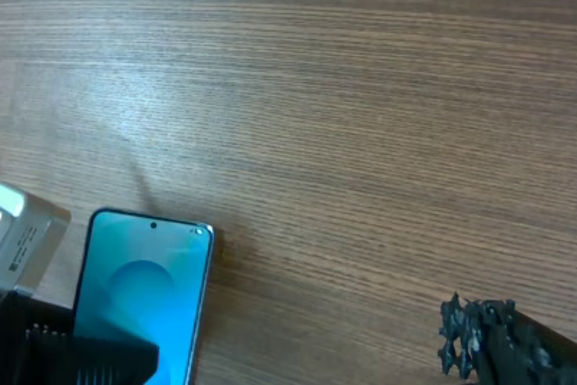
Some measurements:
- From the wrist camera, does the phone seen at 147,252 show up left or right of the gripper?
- left
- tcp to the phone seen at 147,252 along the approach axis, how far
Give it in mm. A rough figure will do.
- 135 millimeters
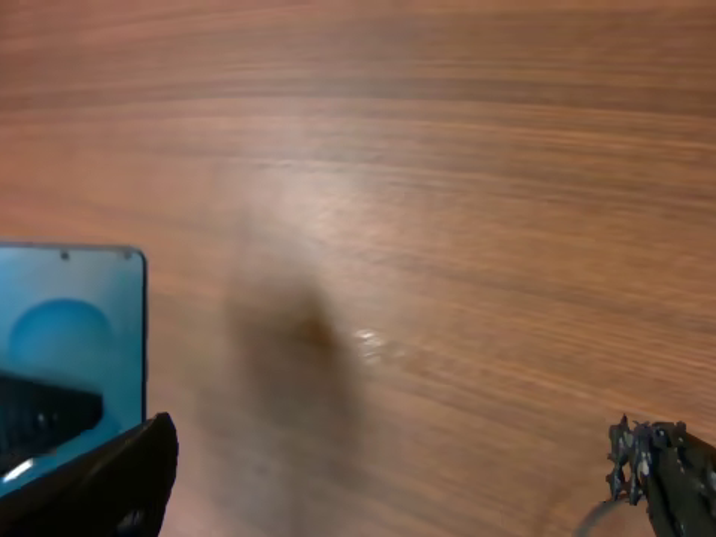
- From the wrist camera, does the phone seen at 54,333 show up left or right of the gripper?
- left
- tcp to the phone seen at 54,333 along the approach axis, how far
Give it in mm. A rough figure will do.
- 111 millimeters
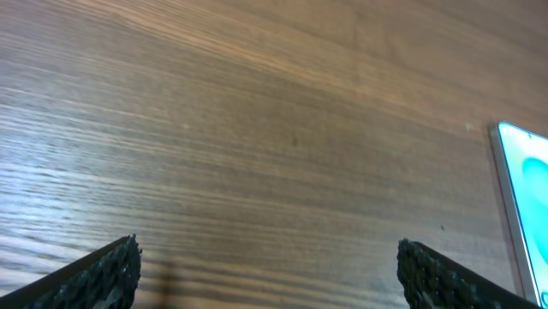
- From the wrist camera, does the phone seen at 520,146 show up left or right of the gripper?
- right
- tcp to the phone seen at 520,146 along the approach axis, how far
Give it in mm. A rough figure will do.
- 134 millimeters
